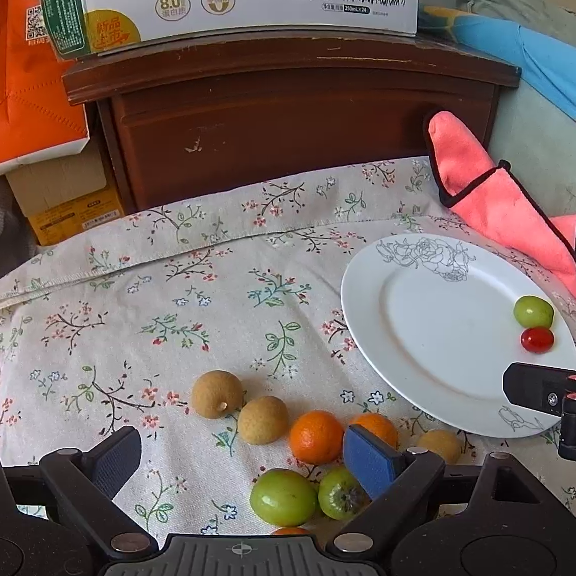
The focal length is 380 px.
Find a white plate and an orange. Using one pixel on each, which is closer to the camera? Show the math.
White plate: pixel (428, 306), depth ≈ 26.9 cm
Orange: pixel (314, 437), depth ≈ 18.9 cm
Comparison: 18.9 < 26.9
Closer to the camera: orange
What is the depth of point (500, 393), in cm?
21.3
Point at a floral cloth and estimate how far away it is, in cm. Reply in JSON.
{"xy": [104, 329], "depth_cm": 28.0}
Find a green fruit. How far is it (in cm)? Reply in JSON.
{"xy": [283, 499], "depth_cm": 16.9}
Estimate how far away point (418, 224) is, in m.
0.35
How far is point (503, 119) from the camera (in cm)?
34.5
